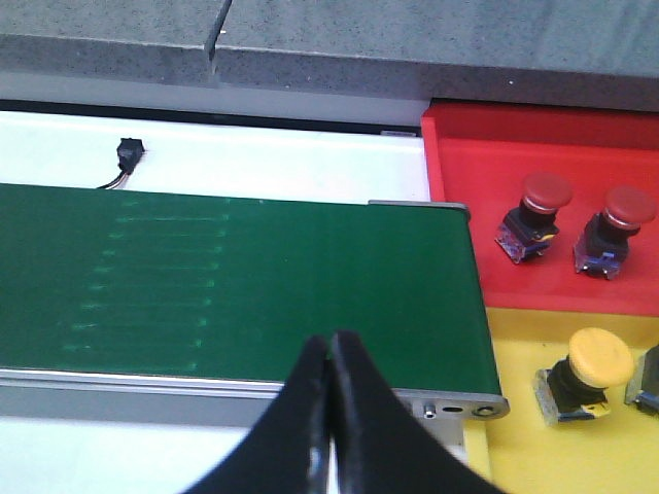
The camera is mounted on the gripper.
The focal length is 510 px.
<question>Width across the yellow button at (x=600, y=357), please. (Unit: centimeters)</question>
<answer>3.6</answer>
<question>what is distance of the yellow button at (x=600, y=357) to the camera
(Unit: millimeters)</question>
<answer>303</answer>
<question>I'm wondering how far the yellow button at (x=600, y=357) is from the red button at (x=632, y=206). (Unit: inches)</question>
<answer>5.6</answer>
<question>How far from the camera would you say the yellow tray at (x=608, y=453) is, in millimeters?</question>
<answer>341</answer>
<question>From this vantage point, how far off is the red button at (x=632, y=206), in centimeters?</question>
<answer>38.5</answer>
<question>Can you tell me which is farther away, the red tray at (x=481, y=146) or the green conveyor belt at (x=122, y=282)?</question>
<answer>red tray</answer>
